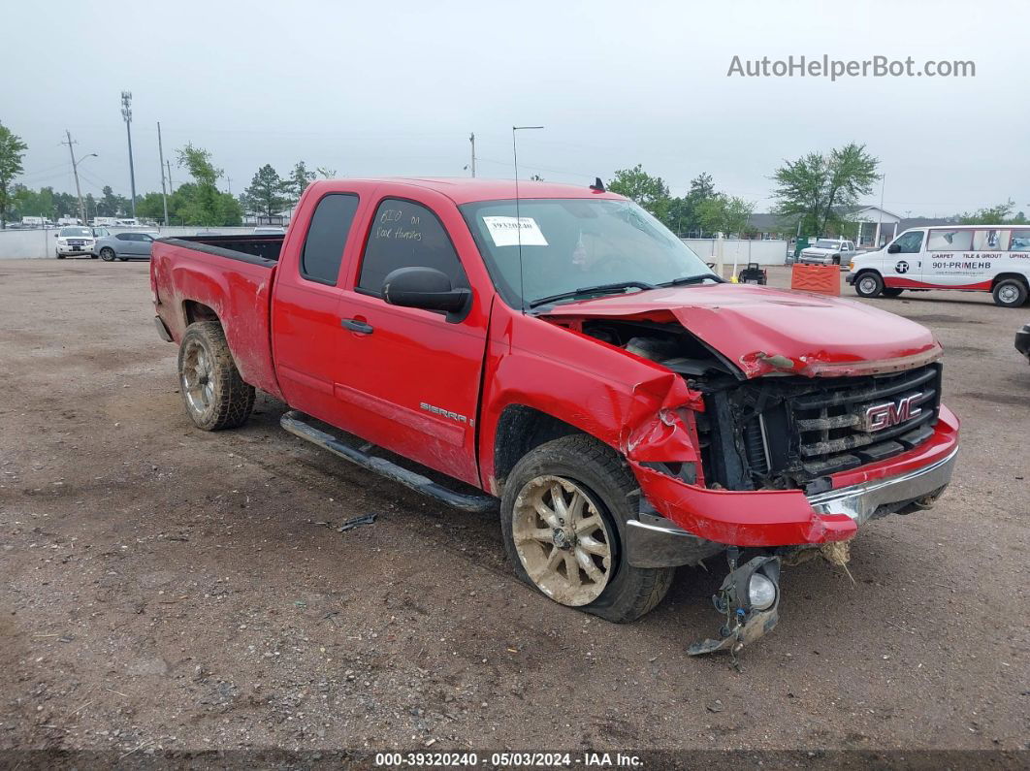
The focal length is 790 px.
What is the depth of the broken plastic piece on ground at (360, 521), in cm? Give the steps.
Edges: (337, 529), (378, 516)
Actual size ≈ 24.0 cm
Size in the image = sqrt((378 - 337)^2 + (529 - 516)^2) = 43 px
Depth = focal length * actual size / size in the image = 790 * 24.0 / 43 = 440.9 cm
